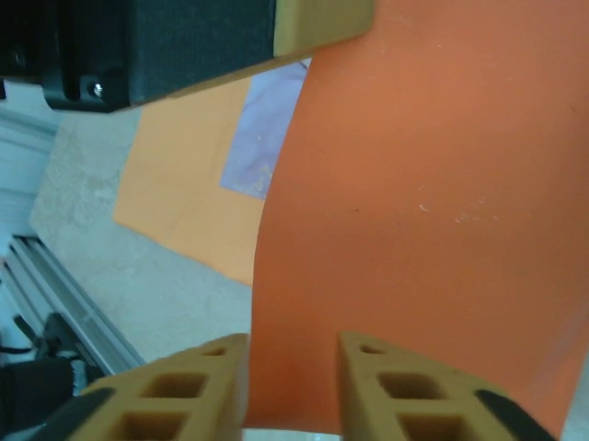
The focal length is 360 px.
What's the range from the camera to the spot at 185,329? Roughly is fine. About 30 centimeters.
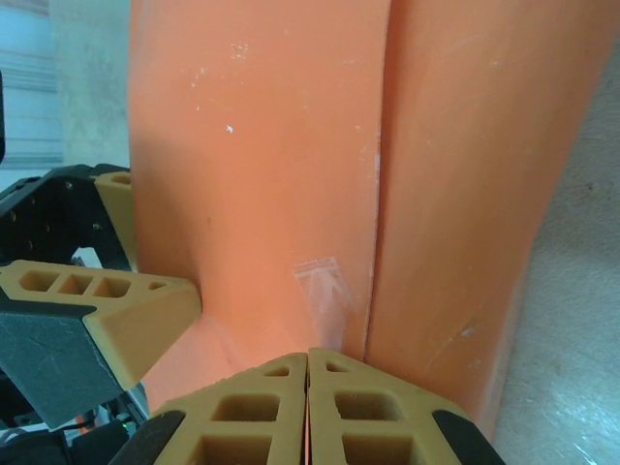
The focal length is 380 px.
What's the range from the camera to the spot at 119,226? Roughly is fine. About 21 centimeters.
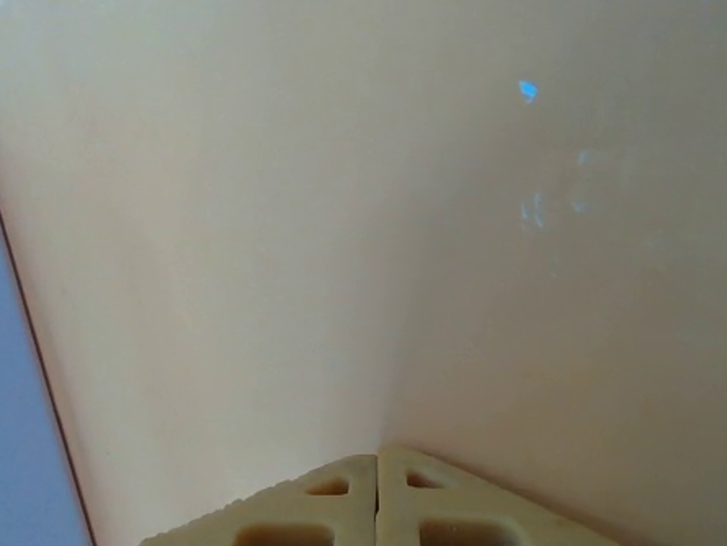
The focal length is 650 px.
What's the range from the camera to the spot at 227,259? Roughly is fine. About 11 centimeters.
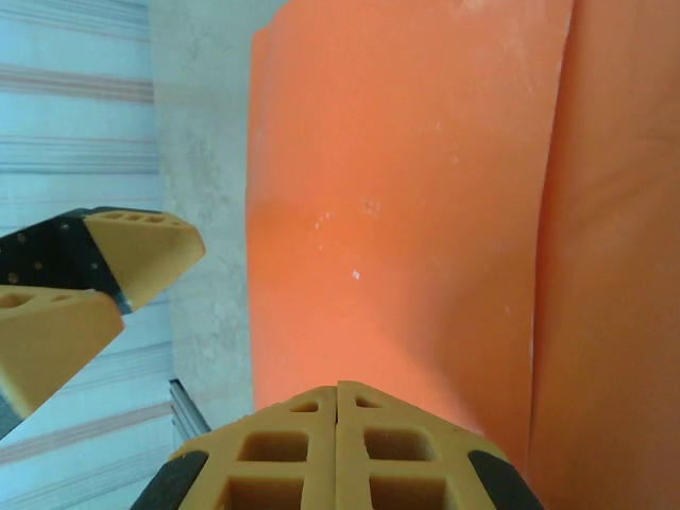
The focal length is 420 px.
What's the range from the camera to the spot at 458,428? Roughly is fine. About 7 centimeters.
